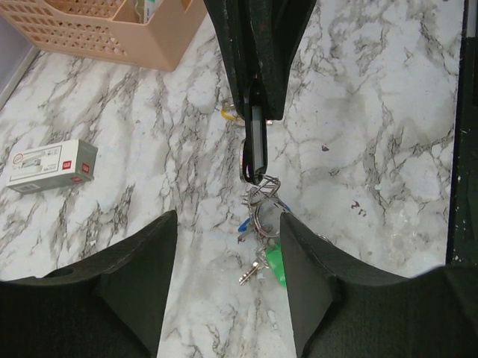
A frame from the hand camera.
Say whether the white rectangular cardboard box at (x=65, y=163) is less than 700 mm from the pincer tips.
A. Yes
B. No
A
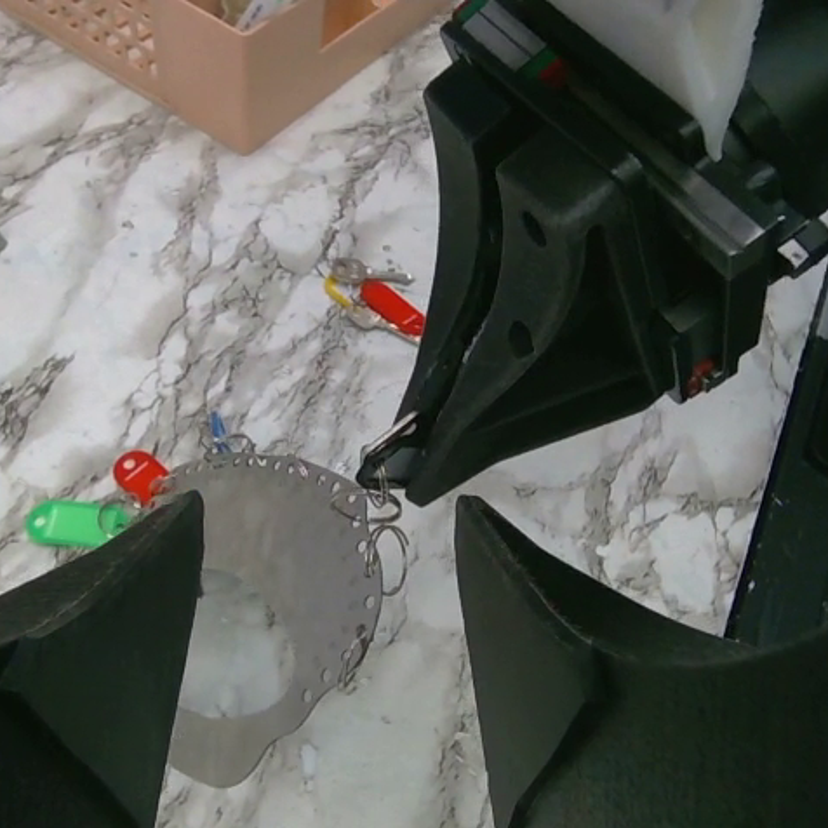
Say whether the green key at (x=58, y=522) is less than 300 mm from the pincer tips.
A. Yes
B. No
A
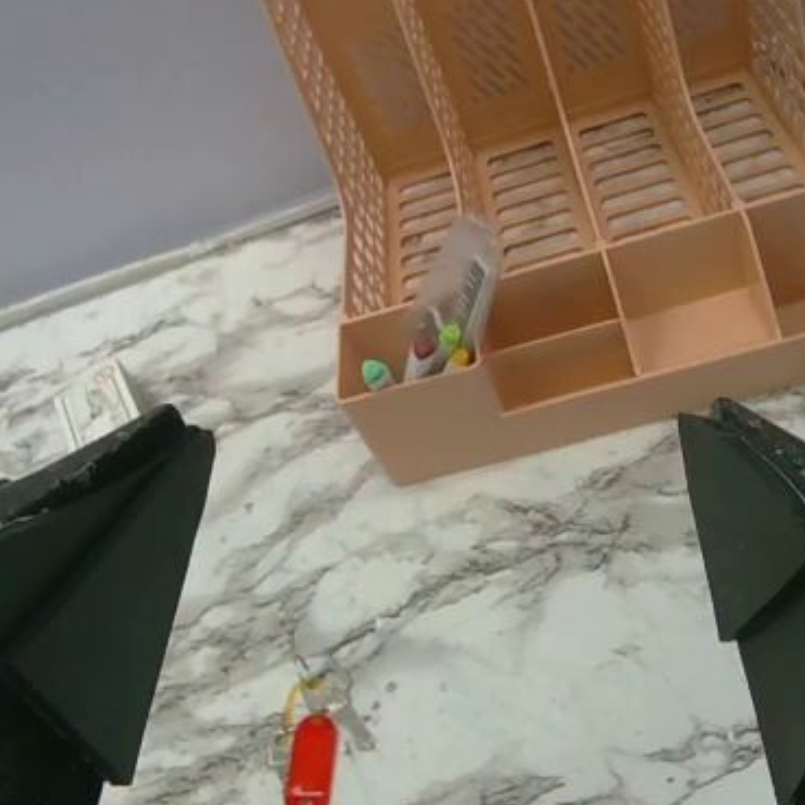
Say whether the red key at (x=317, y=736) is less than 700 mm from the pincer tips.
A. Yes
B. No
A
